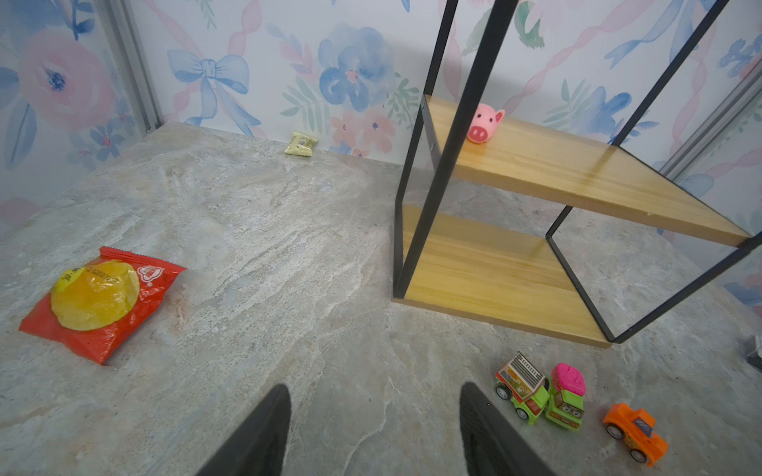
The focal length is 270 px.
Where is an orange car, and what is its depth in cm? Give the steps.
Position in the image: (635, 432)
Edge pixels: (625, 443), (652, 416)
Apparent size = √((652 − 625)² + (443 − 416)²) = 38 px
Actual size ≈ 3.5 cm
Depth = focal length × actual size / apparent size = 270 × 3.5 / 38 = 24.9 cm
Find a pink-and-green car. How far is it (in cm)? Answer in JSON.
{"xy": [566, 396], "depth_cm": 25.4}
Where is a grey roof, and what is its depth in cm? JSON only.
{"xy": [525, 369], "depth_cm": 25.7}
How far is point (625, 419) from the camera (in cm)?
25.8
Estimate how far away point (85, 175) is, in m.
0.44
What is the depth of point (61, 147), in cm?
39.6
